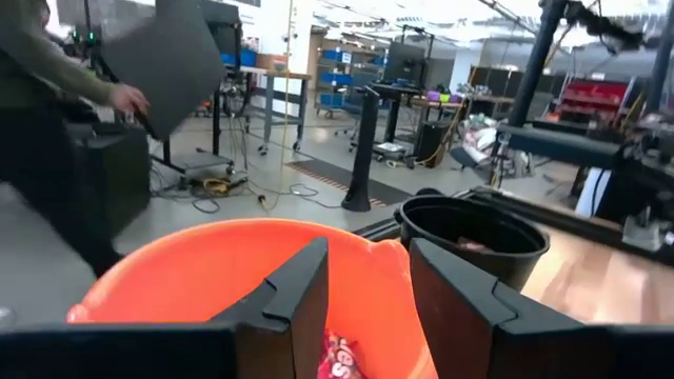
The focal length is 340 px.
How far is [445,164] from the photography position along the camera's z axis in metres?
4.99

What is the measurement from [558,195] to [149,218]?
12.209ft

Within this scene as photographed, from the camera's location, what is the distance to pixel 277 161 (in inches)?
159.58

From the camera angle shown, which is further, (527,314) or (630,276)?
(630,276)

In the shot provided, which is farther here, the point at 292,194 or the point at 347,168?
the point at 347,168

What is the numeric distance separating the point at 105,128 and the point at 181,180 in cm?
102.0

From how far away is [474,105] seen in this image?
16.824 feet

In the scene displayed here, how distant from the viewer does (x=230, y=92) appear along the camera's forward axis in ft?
11.80

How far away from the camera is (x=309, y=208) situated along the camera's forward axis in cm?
288.6

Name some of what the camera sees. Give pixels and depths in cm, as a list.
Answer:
- red candy [342, 363]: 20.9 cm
- orange bucket [211, 263]: 22.3 cm

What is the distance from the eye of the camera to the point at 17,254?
1.79 m

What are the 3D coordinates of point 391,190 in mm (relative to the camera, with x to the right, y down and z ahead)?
(544, -33, 3643)

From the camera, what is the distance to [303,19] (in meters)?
4.64

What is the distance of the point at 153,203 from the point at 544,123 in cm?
260.4

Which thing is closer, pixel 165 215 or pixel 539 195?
pixel 165 215

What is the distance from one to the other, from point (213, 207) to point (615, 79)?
5063 millimetres

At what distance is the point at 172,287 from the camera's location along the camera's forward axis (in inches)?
7.89

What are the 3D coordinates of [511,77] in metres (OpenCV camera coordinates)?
(2.517, -1.703, 4.985)
